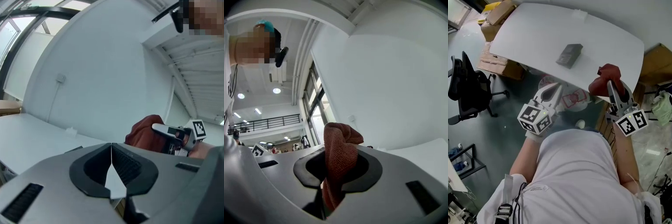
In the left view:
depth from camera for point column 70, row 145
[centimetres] It's 47.6 cm away.
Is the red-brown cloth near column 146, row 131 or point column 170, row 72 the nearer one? The nearer one is the red-brown cloth near column 146, row 131.
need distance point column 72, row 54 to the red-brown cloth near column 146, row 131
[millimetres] Somewhere around 1007 mm.
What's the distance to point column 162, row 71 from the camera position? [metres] I'd estimate 1.233 m.
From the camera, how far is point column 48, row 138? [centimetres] About 42.0 cm from the camera.
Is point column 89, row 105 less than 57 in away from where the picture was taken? yep
